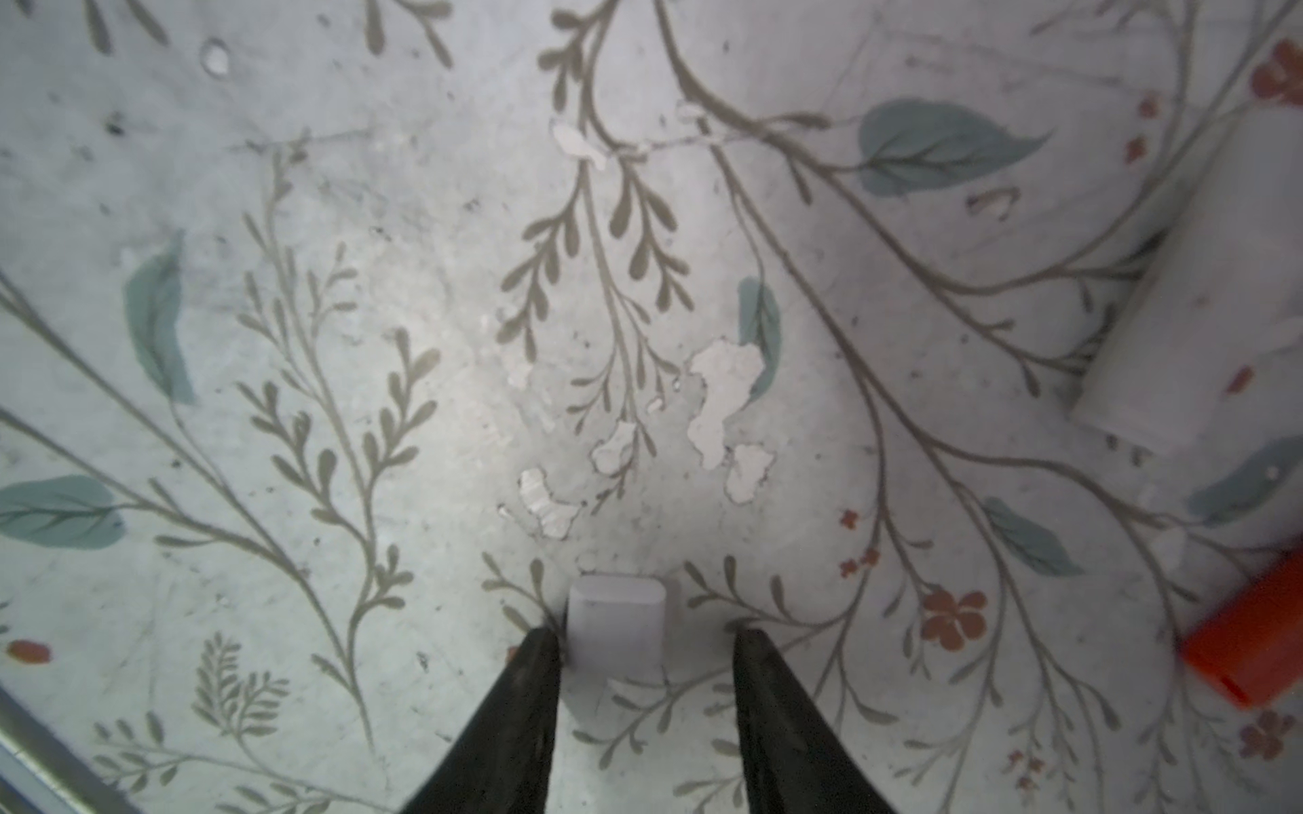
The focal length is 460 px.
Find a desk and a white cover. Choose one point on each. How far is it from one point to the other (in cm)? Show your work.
Desk: at (317, 211), depth ≈ 7.6 cm
White cover: at (617, 623), depth ≈ 9.2 cm
Offset across the image ≈ 8.7 cm
Depth offset = 9.2 - 7.6 = 1.6 cm
Total distance = sqrt(offset across the image^2 + depth offset^2) = sqrt(8.7^2 + 1.6^2) = 8.8 cm
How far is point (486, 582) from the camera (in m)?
0.094
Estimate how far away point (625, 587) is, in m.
0.093
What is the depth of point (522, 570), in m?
0.094
